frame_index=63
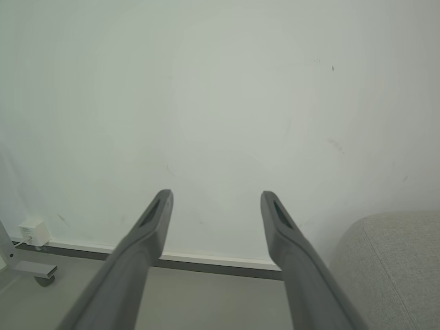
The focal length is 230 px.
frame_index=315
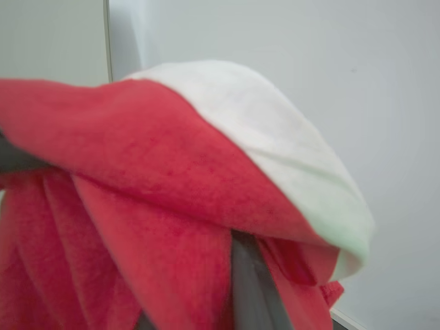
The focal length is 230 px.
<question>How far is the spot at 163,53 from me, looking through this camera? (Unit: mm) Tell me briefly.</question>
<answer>The camera is 761 millimetres from the spot at 163,53.</answer>
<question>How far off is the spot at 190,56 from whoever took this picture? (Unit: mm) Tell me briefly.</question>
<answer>It's about 680 millimetres away.</answer>
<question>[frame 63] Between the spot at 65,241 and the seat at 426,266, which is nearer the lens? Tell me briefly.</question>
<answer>The seat at 426,266 is nearer.</answer>
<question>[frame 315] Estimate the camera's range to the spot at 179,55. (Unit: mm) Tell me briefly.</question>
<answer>About 709 millimetres.</answer>
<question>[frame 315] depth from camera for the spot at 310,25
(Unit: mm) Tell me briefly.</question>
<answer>It's roughly 438 millimetres from the lens.</answer>
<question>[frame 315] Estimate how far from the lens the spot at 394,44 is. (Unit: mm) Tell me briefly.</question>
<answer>Maybe 358 millimetres.</answer>
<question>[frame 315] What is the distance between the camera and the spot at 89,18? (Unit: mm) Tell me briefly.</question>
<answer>I'd say 599 millimetres.</answer>
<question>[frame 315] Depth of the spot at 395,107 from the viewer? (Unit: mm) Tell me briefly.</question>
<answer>The depth is 378 millimetres.</answer>
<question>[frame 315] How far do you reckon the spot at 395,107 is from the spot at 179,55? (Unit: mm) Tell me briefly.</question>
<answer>Roughly 587 millimetres in a straight line.</answer>
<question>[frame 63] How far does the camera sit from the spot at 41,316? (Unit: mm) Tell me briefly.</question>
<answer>About 605 millimetres.</answer>
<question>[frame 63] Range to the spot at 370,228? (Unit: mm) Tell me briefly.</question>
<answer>Somewhere near 388 millimetres.</answer>
